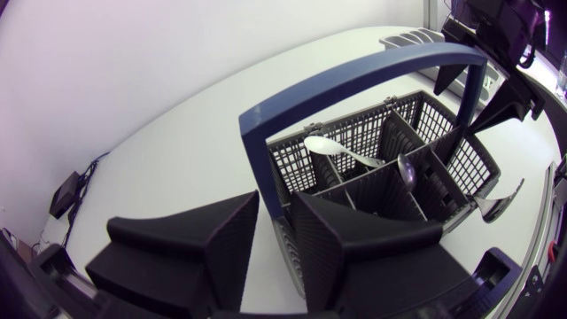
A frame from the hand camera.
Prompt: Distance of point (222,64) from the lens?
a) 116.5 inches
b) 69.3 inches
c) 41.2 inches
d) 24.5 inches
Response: d) 24.5 inches

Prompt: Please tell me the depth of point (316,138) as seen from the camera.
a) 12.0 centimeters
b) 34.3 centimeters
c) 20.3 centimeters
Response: c) 20.3 centimeters

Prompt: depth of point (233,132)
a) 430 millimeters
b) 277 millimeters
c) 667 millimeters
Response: a) 430 millimeters

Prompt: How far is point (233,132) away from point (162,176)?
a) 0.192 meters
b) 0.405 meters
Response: a) 0.192 meters

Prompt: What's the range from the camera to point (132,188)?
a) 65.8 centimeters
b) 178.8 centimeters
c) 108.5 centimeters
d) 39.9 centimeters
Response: d) 39.9 centimeters

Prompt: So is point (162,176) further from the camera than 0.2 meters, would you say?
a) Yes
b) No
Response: a) Yes

